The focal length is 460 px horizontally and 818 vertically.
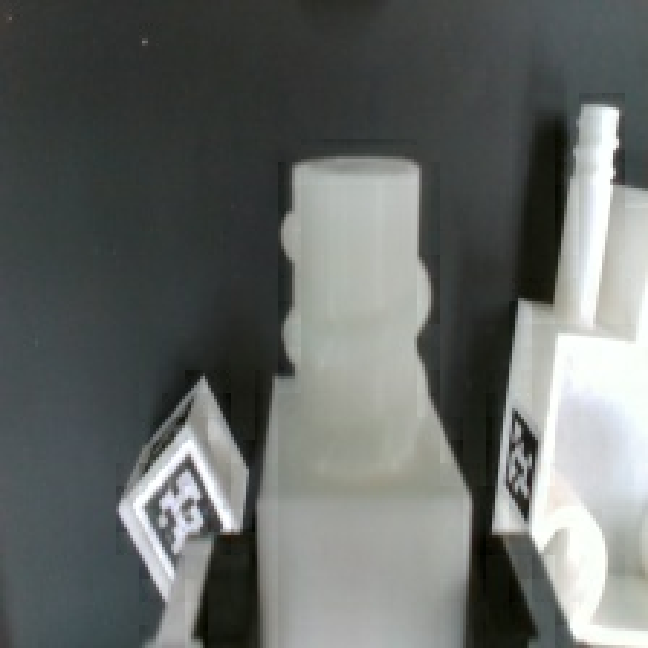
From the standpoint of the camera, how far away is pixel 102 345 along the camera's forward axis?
181mm

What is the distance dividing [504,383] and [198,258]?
0.430ft

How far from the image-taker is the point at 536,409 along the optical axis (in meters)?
0.17

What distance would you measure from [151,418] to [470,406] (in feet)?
0.44

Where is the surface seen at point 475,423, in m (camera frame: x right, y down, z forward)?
(0.064, 0.026, 0.198)

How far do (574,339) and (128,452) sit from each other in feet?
0.57

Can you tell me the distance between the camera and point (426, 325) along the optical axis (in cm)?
19.1

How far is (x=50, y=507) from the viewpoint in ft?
0.62

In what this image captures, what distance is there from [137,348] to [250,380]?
0.04m

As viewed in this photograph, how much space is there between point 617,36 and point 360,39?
102 millimetres

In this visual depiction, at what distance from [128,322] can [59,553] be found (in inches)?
2.56

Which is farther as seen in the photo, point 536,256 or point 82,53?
point 536,256

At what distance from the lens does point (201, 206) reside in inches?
6.96

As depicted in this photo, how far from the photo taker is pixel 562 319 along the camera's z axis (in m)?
0.17

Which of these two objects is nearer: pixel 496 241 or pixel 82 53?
pixel 82 53

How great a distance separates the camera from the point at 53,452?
0.608ft

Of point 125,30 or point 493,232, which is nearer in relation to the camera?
point 125,30

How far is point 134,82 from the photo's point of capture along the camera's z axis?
169 millimetres

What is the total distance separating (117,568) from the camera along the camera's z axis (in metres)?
0.19

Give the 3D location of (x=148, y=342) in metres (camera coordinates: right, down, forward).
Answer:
(-0.071, 0.005, 0.182)

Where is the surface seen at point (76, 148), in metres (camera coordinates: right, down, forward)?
(-0.094, -0.035, 0.170)
